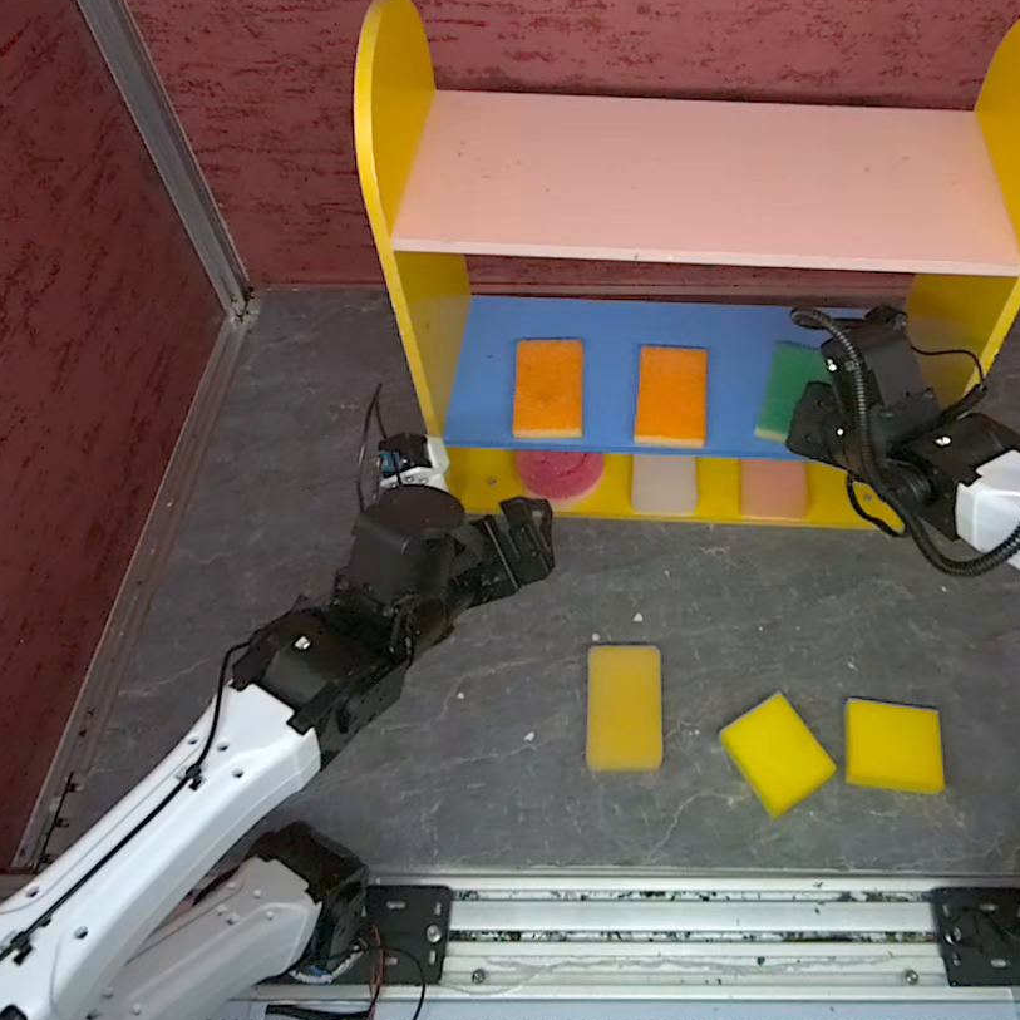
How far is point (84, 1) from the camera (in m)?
0.929
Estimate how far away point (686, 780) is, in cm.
83.8
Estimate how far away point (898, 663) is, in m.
0.911
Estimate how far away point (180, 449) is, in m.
1.127
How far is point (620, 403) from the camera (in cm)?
92.4
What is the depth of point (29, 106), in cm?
85.3
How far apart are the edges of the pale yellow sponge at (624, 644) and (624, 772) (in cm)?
11.8
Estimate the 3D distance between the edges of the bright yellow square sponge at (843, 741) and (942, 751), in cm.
9.0
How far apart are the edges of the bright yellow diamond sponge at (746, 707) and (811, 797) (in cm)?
9.2
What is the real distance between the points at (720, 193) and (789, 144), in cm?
9.2
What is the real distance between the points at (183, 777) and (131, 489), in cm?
63.6
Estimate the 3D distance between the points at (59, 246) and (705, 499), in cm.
70.6
